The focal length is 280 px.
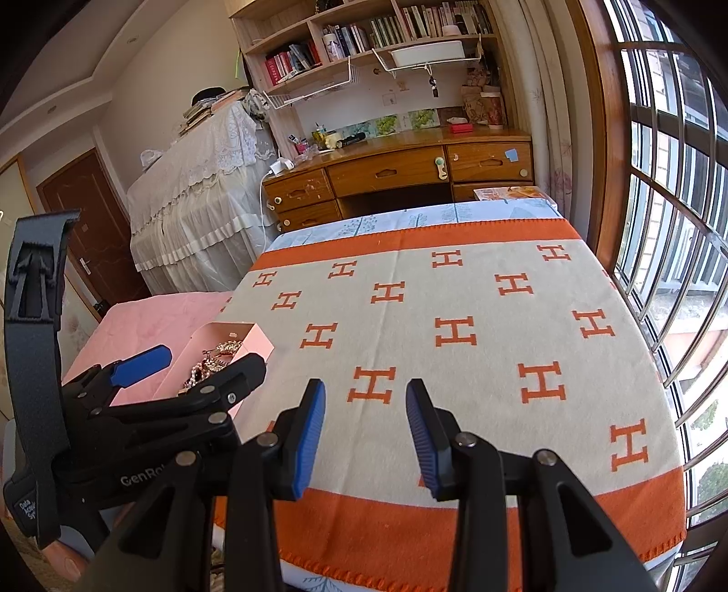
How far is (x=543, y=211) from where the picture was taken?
443mm

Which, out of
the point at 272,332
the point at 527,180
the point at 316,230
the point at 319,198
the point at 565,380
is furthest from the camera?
the point at 319,198

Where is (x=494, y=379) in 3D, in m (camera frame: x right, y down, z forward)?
(0.126, 0.063, 0.245)

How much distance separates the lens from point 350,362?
1.035 ft

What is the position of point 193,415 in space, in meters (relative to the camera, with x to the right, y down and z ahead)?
(-0.070, 0.041, 0.092)

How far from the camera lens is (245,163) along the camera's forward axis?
117.6 cm

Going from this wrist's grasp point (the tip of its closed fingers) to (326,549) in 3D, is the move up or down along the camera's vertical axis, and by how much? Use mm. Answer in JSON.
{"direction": "down", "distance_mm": 157}

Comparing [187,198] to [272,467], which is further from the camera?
[187,198]

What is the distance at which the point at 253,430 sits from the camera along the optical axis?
27.7cm

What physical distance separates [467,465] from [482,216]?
1.680 feet

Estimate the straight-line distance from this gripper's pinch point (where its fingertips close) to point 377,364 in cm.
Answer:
17.3

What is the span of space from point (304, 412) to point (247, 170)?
4.806 ft

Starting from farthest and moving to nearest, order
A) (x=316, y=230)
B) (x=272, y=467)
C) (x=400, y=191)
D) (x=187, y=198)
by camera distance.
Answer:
1. (x=187, y=198)
2. (x=400, y=191)
3. (x=316, y=230)
4. (x=272, y=467)

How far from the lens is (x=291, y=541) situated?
176 mm

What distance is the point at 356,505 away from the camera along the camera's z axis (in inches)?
7.62

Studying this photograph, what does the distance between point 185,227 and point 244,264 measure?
0.463m

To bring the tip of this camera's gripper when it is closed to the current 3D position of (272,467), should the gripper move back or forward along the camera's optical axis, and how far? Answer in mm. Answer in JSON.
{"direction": "back", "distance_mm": 59}

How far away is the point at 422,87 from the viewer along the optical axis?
1081 millimetres

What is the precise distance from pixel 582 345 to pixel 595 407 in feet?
0.245

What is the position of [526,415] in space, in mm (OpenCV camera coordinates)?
(144, 90, 207)

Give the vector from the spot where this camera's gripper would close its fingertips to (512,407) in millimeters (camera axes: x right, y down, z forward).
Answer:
(132, 48, 88)

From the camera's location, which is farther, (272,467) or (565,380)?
(565,380)

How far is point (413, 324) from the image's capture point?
0.329 m

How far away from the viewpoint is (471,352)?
0.905ft

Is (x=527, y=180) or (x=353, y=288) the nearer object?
(x=353, y=288)

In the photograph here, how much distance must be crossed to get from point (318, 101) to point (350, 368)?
1.612 m

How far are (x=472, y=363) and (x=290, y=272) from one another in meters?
0.378
